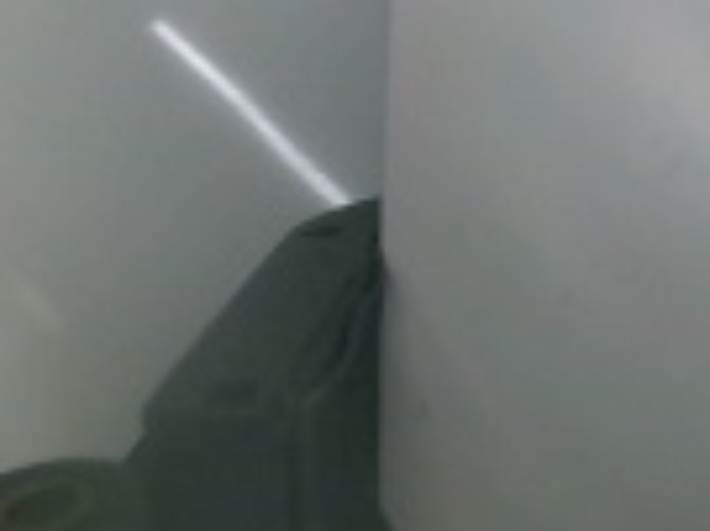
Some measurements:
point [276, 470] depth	74 mm.
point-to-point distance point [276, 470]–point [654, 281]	30 mm.
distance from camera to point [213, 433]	74 mm.
